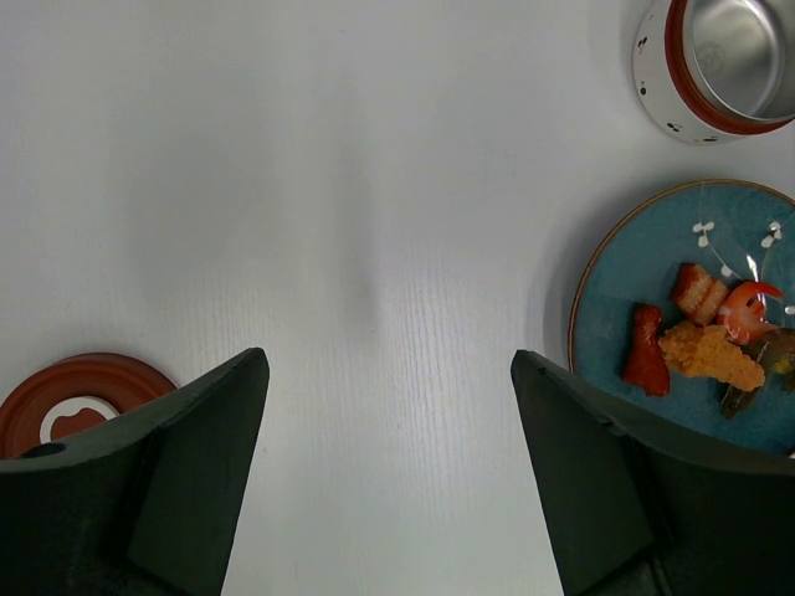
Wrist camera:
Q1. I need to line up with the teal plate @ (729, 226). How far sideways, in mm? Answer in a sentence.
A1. To be in line with the teal plate @ (729, 226), the fingertips should slide 232 mm right.

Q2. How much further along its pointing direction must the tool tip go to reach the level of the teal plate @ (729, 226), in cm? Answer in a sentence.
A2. For the fingertips to be even with the teal plate @ (729, 226), the arm must advance 17.7 cm.

